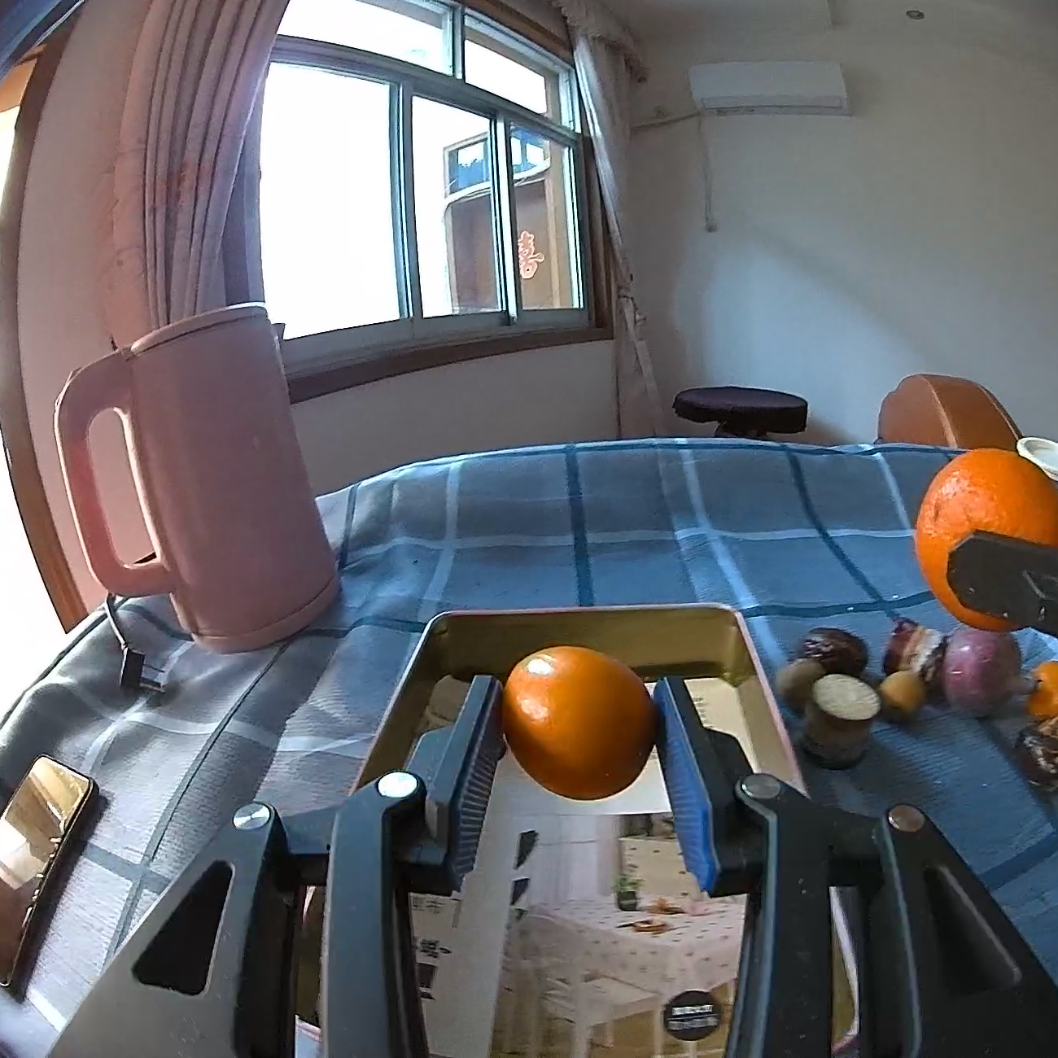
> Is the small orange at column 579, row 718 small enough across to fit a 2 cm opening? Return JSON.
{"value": false}
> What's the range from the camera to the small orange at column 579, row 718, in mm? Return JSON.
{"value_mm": 101}
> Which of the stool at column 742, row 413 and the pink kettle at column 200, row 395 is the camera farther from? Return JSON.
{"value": "stool"}
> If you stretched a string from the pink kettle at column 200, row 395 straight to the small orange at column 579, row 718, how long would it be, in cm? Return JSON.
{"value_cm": 30.3}
